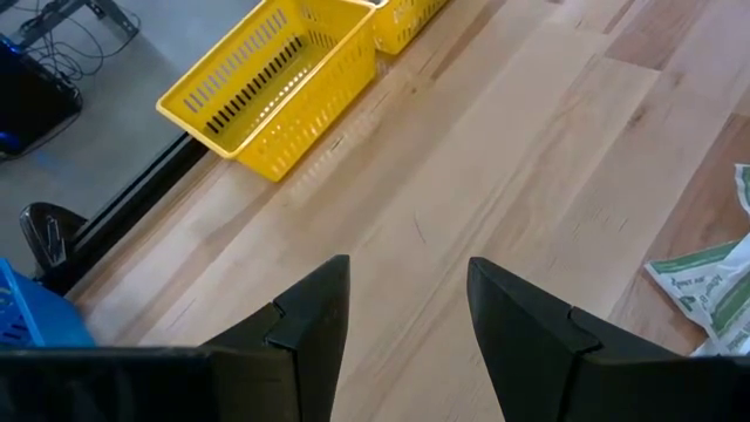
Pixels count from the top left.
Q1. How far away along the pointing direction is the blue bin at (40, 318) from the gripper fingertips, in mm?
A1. Approx. 88 millimeters

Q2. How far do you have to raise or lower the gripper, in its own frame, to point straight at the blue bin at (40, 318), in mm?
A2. 77 millimeters down

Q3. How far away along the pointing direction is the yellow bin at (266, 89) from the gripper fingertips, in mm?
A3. Approx. 266 millimeters

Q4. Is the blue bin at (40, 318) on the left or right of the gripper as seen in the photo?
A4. Left

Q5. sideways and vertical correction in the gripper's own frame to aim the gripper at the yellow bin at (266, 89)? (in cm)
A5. 11.2 centimeters left, 4.4 centimeters up

